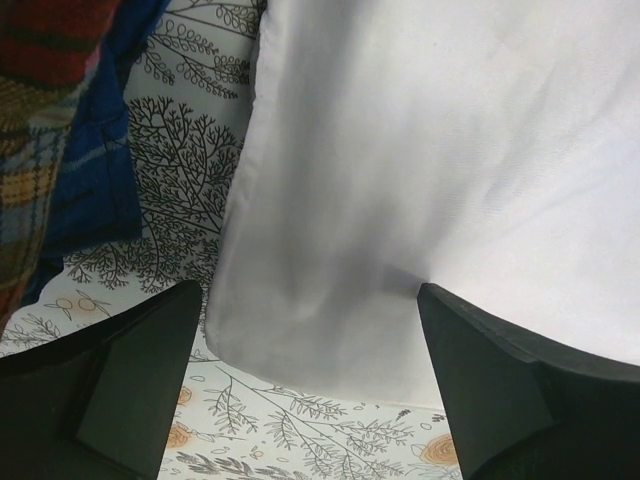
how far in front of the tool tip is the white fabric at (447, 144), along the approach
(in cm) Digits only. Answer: 2.4
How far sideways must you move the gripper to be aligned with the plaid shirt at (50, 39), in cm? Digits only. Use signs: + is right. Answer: -3.3
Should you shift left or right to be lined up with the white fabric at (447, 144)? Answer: right
